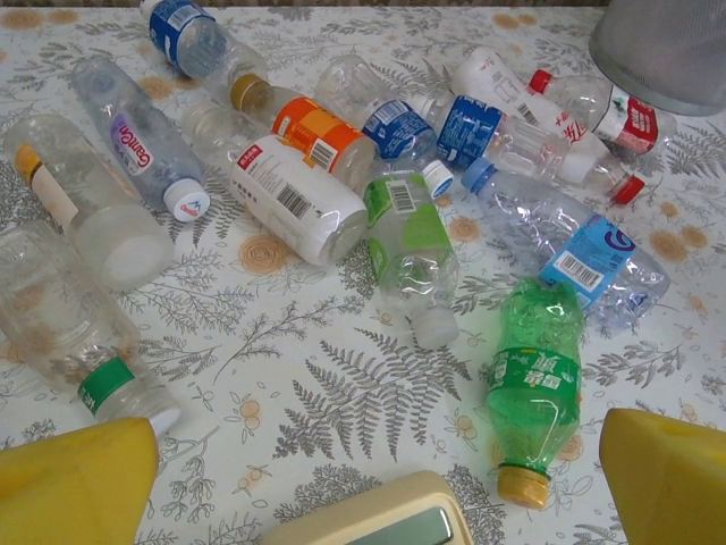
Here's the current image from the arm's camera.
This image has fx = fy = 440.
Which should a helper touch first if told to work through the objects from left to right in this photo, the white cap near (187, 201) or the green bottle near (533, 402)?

The white cap.

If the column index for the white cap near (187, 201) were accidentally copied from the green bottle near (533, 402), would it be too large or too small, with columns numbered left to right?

Too large.

